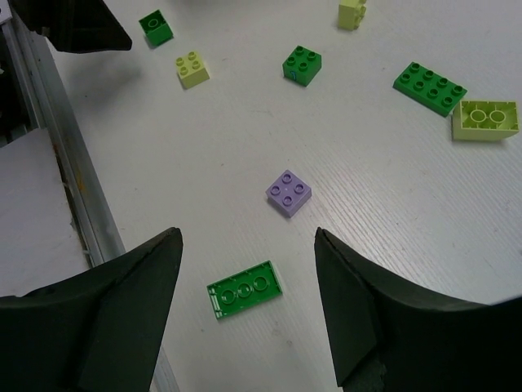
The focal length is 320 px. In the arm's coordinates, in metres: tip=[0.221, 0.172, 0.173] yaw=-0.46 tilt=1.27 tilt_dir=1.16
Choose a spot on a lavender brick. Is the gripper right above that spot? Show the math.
Lavender brick: at (289, 192)
Spot straight below the gripper: (282, 281)
Offset right in the picture: about 0.010 m
Offset up in the picture: about 0.080 m
Picture right, in the arm's axes = (cos(yaw), sin(yaw)) = (cos(-0.46), sin(-0.46)) = (0.896, -0.444)
Picture up, in the arm's axes = (-sin(yaw), cos(yaw)) = (0.444, 0.896)
Move = offset right * picture right + offset up * picture up = 0.010 * (0.896, -0.444) + 0.080 * (0.444, 0.896) = (0.044, 0.067) m
Goal = tip + move = (0.221, 0.172) + (0.044, 0.067) = (0.265, 0.239) m
Length of the move = sqrt(0.044^2 + 0.067^2) = 0.080 m
Lined up (within 0.02 m)? 0.080 >= 0.02, so no
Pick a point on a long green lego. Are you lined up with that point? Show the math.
Long green lego: at (253, 286)
Spot straight below the gripper: (282, 281)
Offset right in the picture: about -0.027 m
Offset up in the picture: about -0.004 m
Picture right, in the arm's axes = (cos(yaw), sin(yaw)) = (cos(-0.46), sin(-0.46)) = (0.896, -0.444)
Picture up, in the arm's axes = (-sin(yaw), cos(yaw)) = (0.444, 0.896)
Move = offset right * picture right + offset up * picture up = -0.027 * (0.896, -0.444) + (-0.004) * (0.444, 0.896) = (-0.026, 0.008) m
Goal = tip + move = (0.221, 0.172) + (-0.026, 0.008) = (0.195, 0.180) m
Length of the move = sqrt((-0.026)^2 + 0.008^2) = 0.027 m
Lined up (within 0.02 m)? 0.027 >= 0.02, so no
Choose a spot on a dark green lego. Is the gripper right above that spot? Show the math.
Dark green lego: at (432, 90)
Spot straight below the gripper: (282, 281)
Offset right in the picture: about 0.158 m
Offset up in the picture: about 0.183 m
Picture right, in the arm's axes = (cos(yaw), sin(yaw)) = (cos(-0.46), sin(-0.46)) = (0.896, -0.444)
Picture up, in the arm's axes = (-sin(yaw), cos(yaw)) = (0.444, 0.896)
Move = offset right * picture right + offset up * picture up = 0.158 * (0.896, -0.444) + 0.183 * (0.444, 0.896) = (0.223, 0.094) m
Goal = tip + move = (0.221, 0.172) + (0.223, 0.094) = (0.444, 0.266) m
Length of the move = sqrt(0.223^2 + 0.094^2) = 0.242 m
Lined up (within 0.02 m)? 0.242 >= 0.02, so no
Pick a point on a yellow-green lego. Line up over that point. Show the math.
Yellow-green lego: at (479, 120)
Spot straight below the gripper: (282, 281)
Offset right in the picture: about 0.193 m
Offset up in the picture: about 0.144 m
Picture right, in the arm's axes = (cos(yaw), sin(yaw)) = (cos(-0.46), sin(-0.46)) = (0.896, -0.444)
Picture up, in the arm's axes = (-sin(yaw), cos(yaw)) = (0.444, 0.896)
Move = offset right * picture right + offset up * picture up = 0.193 * (0.896, -0.444) + 0.144 * (0.444, 0.896) = (0.237, 0.043) m
Goal = tip + move = (0.221, 0.172) + (0.237, 0.043) = (0.458, 0.215) m
Length of the move = sqrt(0.237^2 + 0.043^2) = 0.241 m
Lined up already (within 0.02 m)? 0.241 >= 0.02, so no
